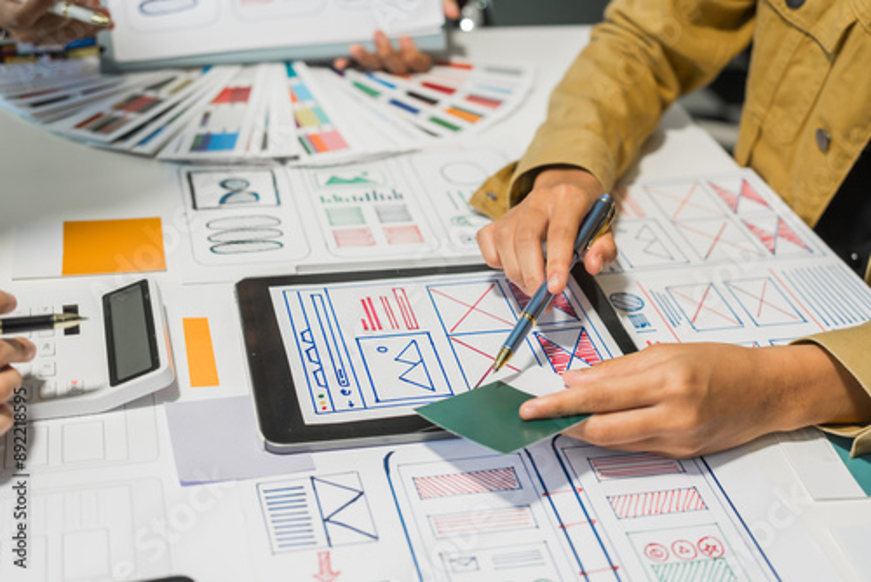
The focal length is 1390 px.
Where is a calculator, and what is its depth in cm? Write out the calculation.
Pixel: (94, 347)
Edges: (21, 375), (164, 321)
Size in the image = √((164 - 21)² + (375 - 321)²) = 153 px
Actual size ≈ 9.3 cm
Depth = focal length × actual size / size in the image = 1390 × 9.3 / 153 = 84.5 cm
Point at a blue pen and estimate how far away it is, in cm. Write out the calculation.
Pixel: (542, 293)
Edges: (493, 370), (612, 199)
Size in the image = √((612 - 493)² + (370 - 199)²) = 208 px
Actual size ≈ 14.0 cm
Depth = focal length × actual size / size in the image = 1390 × 14.0 / 208 = 93.6 cm
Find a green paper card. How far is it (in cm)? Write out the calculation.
Pixel: (493, 419)
Edges: (417, 408), (587, 417)
Size in the image = √((587 - 417)² + (417 - 408)²) = 170 px
Actual size ≈ 10.0 cm
Depth = focal length × actual size / size in the image = 1390 × 10.0 / 170 = 81.8 cm
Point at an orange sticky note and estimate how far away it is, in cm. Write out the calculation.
Pixel: (112, 246)
Edges: (63, 250), (162, 244)
Size in the image = √((162 - 63)² + (250 - 244)²) = 99 px
Actual size ≈ 6.9 cm
Depth = focal length × actual size / size in the image = 1390 × 6.9 / 99 = 96.9 cm
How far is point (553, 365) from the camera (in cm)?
88.4
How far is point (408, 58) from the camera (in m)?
1.234
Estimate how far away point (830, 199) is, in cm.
107.9
